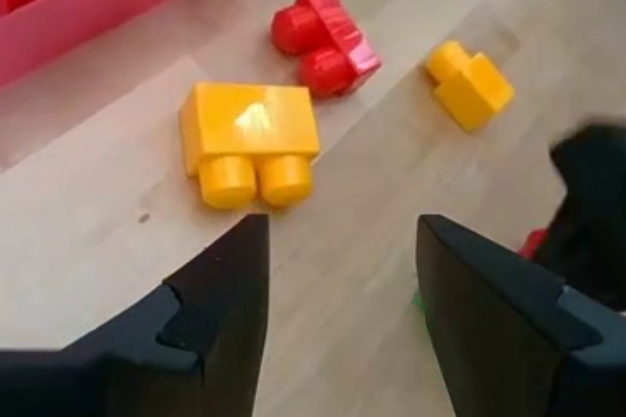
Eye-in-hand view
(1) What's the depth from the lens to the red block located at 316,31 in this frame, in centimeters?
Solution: Depth: 33.3 cm.
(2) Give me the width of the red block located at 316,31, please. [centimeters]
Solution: Approximately 3.7 cm.
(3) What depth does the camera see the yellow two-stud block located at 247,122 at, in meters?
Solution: I'd estimate 0.281 m.
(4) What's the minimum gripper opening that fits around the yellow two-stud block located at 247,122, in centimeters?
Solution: Approximately 7.0 cm.
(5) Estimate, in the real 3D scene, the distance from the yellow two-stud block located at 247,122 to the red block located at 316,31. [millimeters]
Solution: Close to 86 mm.
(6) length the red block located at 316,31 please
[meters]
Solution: Maybe 0.063 m.
